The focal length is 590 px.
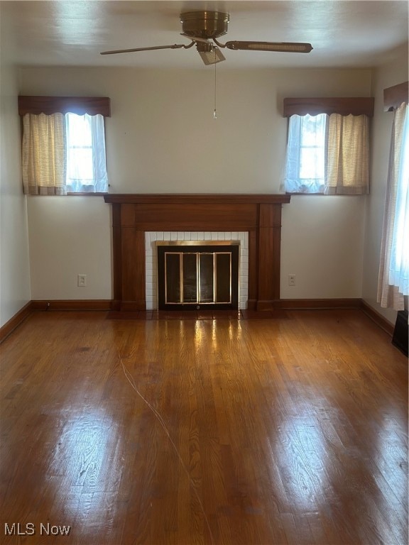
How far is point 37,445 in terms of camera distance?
3.23m

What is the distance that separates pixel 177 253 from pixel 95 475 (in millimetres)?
3286

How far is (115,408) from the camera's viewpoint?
12.2ft

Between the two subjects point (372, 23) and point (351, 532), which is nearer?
point (351, 532)

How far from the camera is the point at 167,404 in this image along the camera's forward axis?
12.4 ft

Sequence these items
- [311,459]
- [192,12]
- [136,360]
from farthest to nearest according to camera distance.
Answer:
1. [136,360]
2. [192,12]
3. [311,459]

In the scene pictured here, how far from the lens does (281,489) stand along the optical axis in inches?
110

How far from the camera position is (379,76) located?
5.61 m

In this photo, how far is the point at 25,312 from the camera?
5.83 metres

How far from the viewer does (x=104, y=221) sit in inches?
235

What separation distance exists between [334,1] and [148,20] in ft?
3.97

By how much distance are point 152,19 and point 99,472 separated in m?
2.81

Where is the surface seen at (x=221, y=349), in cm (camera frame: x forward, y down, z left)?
(487, 63, -14)

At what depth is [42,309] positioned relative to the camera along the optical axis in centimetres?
607

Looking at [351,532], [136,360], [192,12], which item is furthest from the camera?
[136,360]

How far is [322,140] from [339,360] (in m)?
2.37

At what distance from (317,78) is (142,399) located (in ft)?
12.1

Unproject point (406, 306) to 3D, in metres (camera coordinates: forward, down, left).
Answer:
(4.90, 0.28, -1.67)

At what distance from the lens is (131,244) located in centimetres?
596

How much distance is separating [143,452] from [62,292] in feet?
10.6

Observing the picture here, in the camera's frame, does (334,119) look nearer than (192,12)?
No

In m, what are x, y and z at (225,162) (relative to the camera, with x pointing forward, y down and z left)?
(5.94, -1.11, -0.21)
